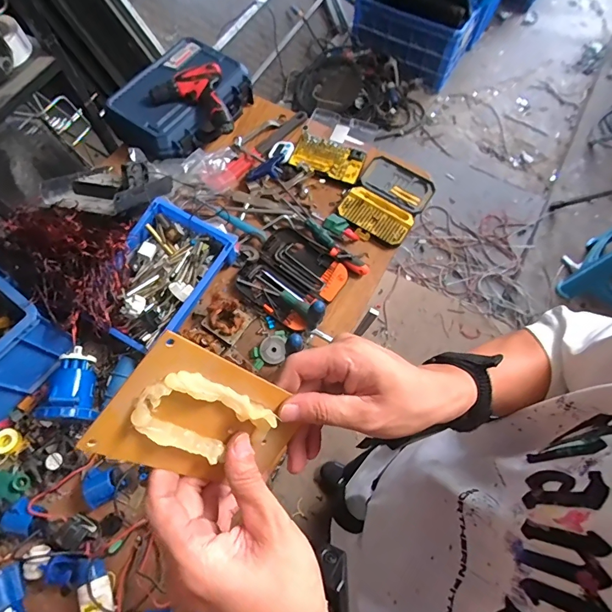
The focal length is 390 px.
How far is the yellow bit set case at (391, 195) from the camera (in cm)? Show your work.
Edges: (409, 167), (365, 232)
Actual size ≈ 20.6 cm
Apparent size = √((409 - 365)² + (232 - 167)²) = 78 px
Distance from the camera = focal length · actual size / apparent size = 390 · 20.6 / 78 = 103.0 cm
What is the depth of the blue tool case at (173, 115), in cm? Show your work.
Edges: (129, 146), (236, 60)
Actual size ≈ 36.5 cm
Apparent size = √((236 - 129)² + (146 - 60)²) = 137 px
Distance from the camera = focal length · actual size / apparent size = 390 · 36.5 / 137 = 103.9 cm
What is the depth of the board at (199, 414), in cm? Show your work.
Edges: (121, 387), (274, 468)
Actual size ≈ 10.3 cm
Apparent size = √((274 - 121)² + (468 - 387)²) = 173 px
Distance from the camera = focal length · actual size / apparent size = 390 · 10.3 / 173 = 23.2 cm
